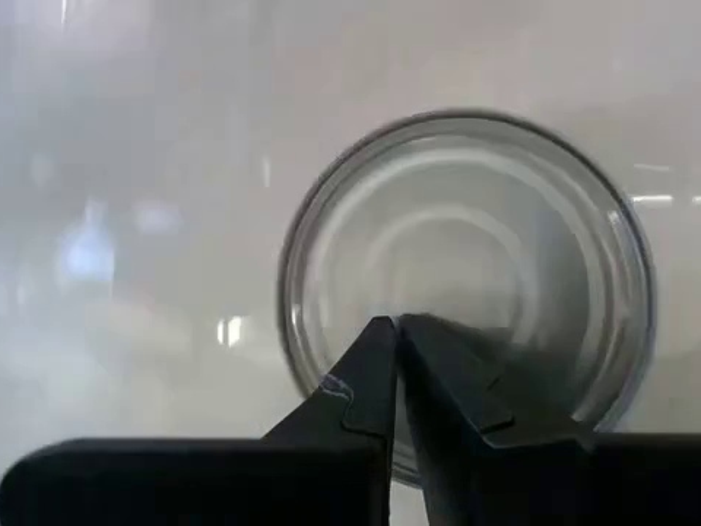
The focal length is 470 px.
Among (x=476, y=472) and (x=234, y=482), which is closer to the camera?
(x=234, y=482)

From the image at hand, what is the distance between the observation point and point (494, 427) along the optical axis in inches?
2.37

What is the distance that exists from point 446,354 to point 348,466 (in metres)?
0.052

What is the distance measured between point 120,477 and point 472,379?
53 mm

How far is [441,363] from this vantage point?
80mm

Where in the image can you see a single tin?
(466, 285)

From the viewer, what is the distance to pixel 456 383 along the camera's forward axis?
0.237 ft

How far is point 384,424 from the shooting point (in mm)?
62

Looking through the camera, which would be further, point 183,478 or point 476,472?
point 476,472

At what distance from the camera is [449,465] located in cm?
7.3

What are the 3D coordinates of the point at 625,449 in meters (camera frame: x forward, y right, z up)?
(0.035, 0.021, -0.014)

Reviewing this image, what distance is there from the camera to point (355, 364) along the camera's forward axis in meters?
0.079

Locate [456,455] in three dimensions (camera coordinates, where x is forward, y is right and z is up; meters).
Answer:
(0.069, 0.016, -0.028)

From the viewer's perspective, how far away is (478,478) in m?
0.060

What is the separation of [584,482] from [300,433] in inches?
1.29

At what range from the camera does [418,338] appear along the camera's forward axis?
3.59 inches
